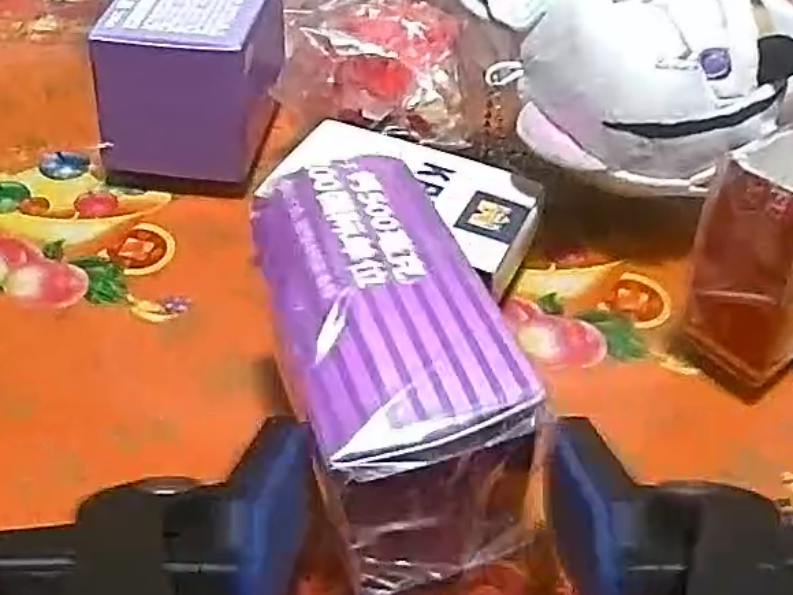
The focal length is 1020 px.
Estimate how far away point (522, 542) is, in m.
0.16
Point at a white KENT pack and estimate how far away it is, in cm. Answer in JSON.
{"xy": [488, 214], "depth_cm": 22.1}
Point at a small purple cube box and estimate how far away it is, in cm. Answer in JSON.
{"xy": [187, 67], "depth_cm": 23.0}
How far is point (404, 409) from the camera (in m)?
0.14
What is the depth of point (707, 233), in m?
0.20
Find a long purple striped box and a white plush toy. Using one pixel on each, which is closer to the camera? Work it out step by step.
Long purple striped box: at (402, 334), depth ≈ 15.2 cm
White plush toy: at (652, 47), depth ≈ 22.3 cm
Depths: 15.2 < 22.3
Closer: long purple striped box
